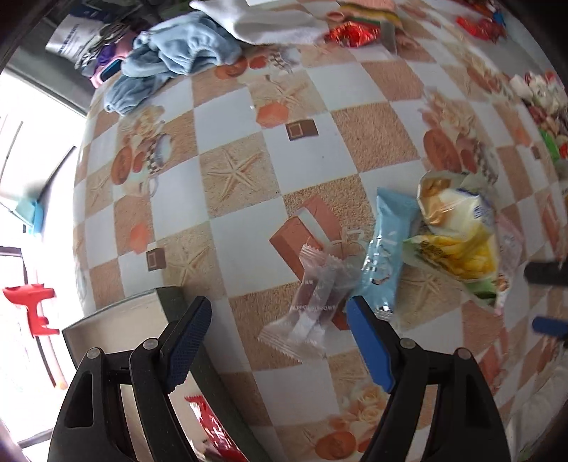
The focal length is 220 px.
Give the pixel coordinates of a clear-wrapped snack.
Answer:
(312,302)

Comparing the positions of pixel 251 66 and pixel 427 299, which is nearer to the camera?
pixel 427 299

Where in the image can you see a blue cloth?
[170, 60]

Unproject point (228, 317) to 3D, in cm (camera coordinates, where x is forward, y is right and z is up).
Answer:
(16.4, -4.0, -5.9)

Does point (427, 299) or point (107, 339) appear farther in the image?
point (107, 339)

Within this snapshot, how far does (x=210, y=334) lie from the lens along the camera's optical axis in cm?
16.6

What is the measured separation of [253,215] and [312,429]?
0.657 ft

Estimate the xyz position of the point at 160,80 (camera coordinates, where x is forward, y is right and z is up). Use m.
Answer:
(0.198, -0.157, 0.216)

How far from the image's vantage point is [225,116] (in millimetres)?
179

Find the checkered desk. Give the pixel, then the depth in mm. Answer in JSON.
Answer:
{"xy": [320, 149], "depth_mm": 163}

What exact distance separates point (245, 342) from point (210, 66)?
0.299 m

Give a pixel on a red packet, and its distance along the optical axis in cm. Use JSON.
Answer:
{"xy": [209, 423], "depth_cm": 13.8}

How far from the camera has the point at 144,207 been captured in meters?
0.185

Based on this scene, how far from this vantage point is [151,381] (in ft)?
0.168

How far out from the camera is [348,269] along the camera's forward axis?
151 millimetres

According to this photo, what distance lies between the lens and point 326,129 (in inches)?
6.44

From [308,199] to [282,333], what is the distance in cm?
10.3

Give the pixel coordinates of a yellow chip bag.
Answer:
(458, 231)

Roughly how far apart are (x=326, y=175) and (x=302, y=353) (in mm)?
139

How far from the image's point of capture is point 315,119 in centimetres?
16.6

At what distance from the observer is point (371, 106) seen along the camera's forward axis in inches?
6.27

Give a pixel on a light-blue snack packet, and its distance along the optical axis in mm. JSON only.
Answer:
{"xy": [385, 249], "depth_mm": 140}
